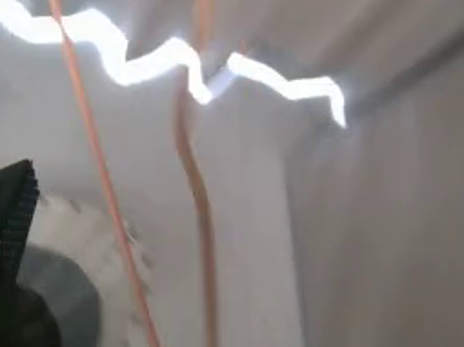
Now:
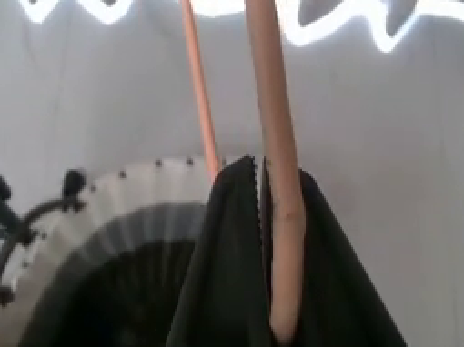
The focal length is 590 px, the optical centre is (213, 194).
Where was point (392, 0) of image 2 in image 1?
[211, 59]
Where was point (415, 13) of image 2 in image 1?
[226, 72]
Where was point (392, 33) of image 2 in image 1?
[207, 86]
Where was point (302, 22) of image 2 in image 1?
[127, 58]
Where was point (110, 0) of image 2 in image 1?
out of view
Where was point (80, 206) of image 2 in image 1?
out of view
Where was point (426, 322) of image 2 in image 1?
out of view
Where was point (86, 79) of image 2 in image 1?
out of view
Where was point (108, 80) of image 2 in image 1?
out of view
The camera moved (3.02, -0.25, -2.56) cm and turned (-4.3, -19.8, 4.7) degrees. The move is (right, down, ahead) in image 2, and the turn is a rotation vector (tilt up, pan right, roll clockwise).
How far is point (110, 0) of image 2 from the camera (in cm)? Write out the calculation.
Same point in image 1: out of view, so can't triangulate
Depth ≈ 124.7 cm
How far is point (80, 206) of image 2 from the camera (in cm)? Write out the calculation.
Same point in image 1: out of view, so can't triangulate
Depth ≈ 68.9 cm
